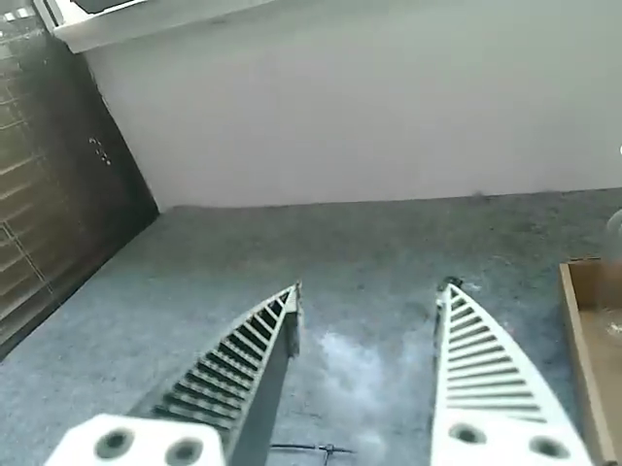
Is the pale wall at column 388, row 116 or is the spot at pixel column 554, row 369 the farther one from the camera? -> the pale wall at column 388, row 116
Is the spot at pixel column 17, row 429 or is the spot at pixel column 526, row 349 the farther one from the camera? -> the spot at pixel column 17, row 429
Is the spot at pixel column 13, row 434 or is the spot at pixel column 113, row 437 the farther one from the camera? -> the spot at pixel column 13, row 434
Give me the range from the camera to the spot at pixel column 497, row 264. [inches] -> 15.4 inches
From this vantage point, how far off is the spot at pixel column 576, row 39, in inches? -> 14.8 inches
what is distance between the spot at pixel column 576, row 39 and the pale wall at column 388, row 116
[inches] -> 7.0 inches
